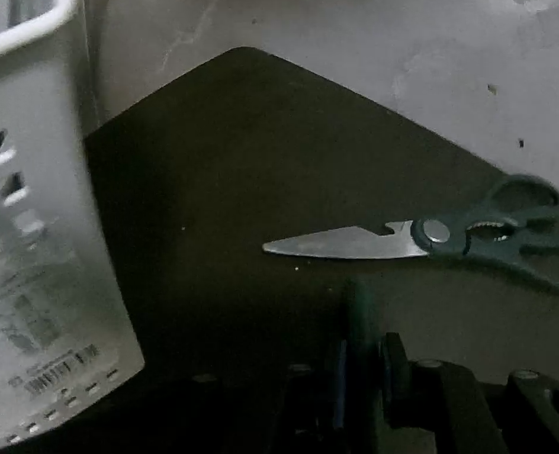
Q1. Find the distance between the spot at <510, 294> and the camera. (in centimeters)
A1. 20.4

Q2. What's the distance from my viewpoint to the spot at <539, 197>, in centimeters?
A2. 24.9

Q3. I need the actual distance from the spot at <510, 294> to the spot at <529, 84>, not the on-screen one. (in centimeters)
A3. 12.6

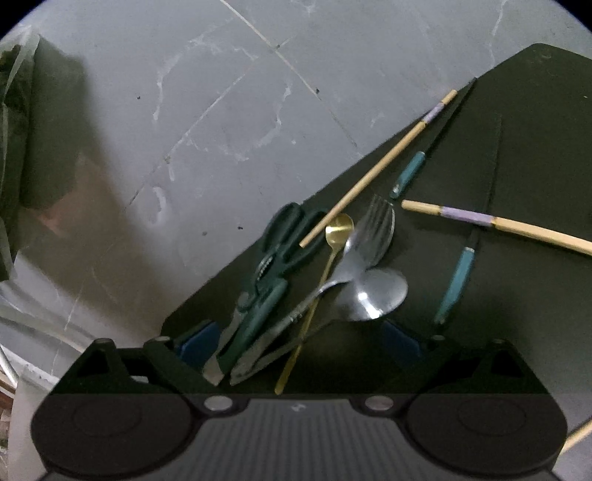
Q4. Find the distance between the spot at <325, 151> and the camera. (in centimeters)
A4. 26.1

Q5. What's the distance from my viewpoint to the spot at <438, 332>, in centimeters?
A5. 13.7

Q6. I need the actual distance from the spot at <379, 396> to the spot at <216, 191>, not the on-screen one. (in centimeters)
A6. 25.8

